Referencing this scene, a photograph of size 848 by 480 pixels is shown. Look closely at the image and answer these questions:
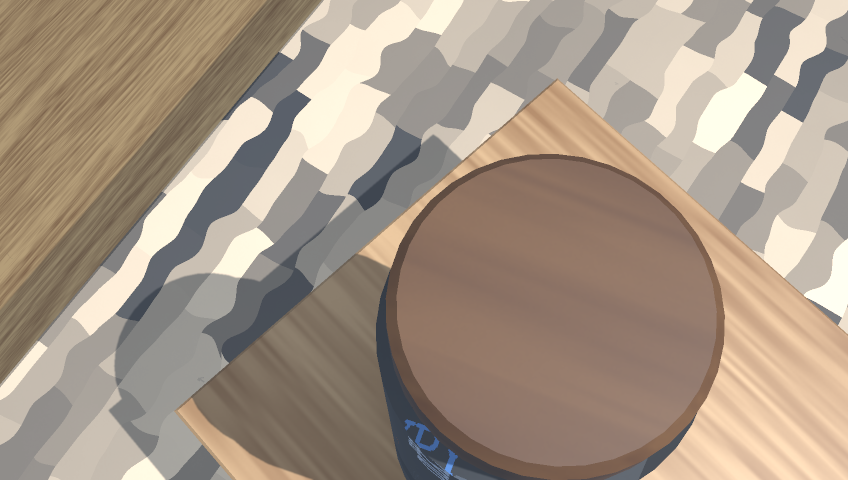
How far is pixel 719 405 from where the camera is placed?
11.74 inches

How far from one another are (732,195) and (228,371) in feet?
0.851

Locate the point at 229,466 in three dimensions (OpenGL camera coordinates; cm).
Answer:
(-6.0, -7.0, -29.2)

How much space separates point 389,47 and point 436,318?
0.327 m

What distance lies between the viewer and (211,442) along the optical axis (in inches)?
11.58

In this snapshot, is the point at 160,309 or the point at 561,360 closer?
the point at 561,360

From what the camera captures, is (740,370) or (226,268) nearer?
(740,370)

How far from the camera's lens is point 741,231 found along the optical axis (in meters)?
0.437

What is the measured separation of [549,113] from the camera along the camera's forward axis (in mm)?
335

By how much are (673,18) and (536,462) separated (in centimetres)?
37.1

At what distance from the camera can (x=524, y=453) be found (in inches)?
6.17

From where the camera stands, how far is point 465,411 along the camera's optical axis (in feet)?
0.522

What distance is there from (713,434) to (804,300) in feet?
0.184

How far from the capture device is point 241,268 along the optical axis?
0.431 meters

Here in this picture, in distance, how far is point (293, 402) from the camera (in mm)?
299

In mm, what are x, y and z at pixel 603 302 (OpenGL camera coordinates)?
(32, -11, -166)

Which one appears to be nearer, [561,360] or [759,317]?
[561,360]
